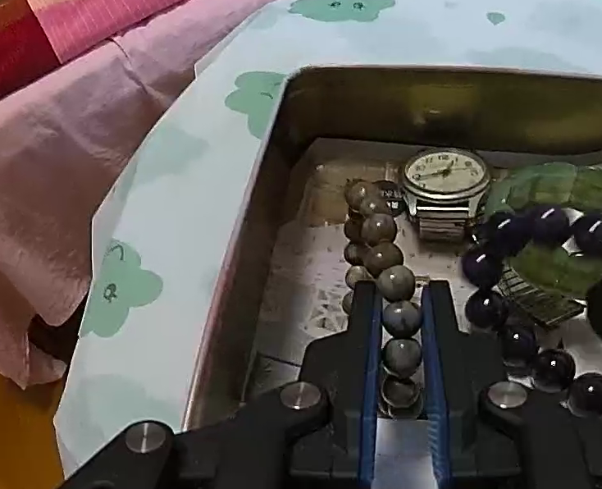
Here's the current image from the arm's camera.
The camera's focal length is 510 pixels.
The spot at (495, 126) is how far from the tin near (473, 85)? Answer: I'd say 22 mm.
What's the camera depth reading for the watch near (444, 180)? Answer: It's 173 mm away.
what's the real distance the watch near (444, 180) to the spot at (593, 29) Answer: 168 mm
